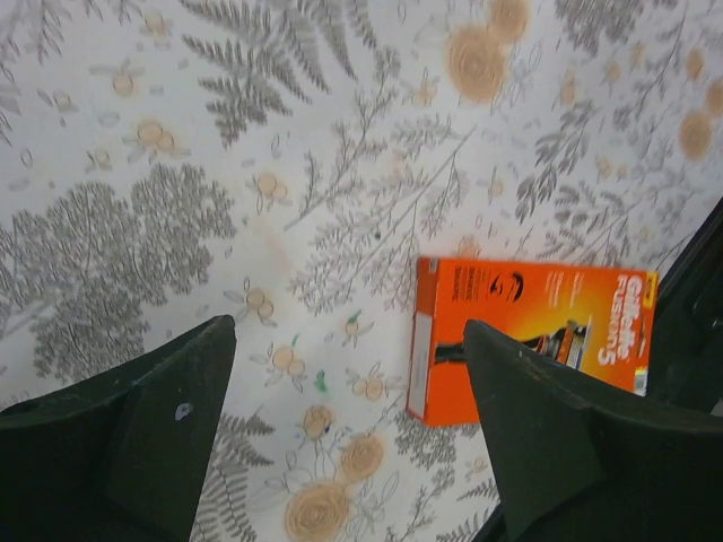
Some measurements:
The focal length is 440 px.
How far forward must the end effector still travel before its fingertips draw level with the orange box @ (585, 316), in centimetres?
About 8.8 cm.
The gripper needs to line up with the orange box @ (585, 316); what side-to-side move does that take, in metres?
0.158 m right, roughly.
